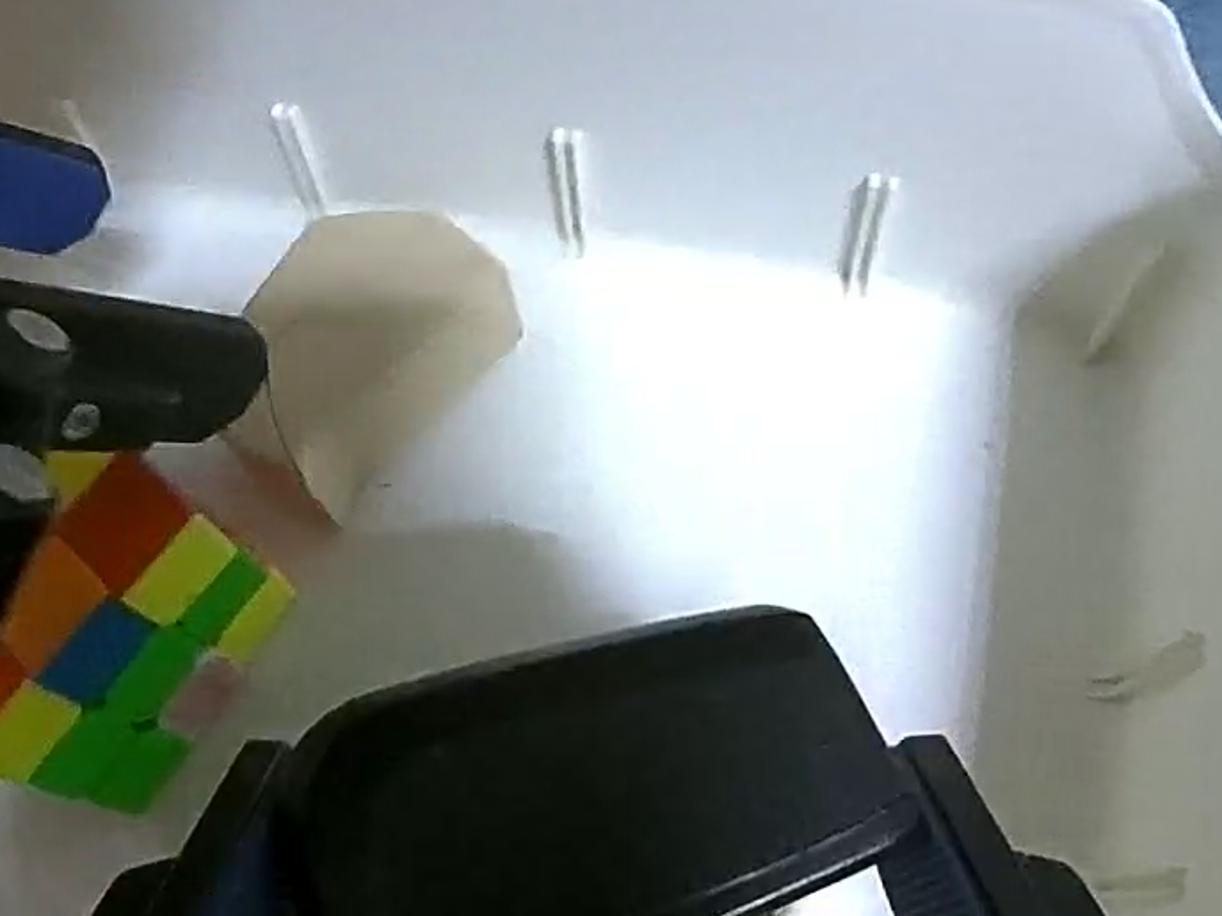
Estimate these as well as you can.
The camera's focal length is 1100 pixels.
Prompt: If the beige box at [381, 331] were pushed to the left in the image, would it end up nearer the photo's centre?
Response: no

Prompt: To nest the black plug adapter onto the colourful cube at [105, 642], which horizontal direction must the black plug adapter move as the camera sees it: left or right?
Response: left

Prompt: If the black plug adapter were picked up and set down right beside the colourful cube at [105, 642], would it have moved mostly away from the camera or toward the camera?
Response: away from the camera

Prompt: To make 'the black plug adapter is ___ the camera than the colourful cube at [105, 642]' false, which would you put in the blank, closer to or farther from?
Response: farther from

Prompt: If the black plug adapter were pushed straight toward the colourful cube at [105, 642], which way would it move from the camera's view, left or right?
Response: left

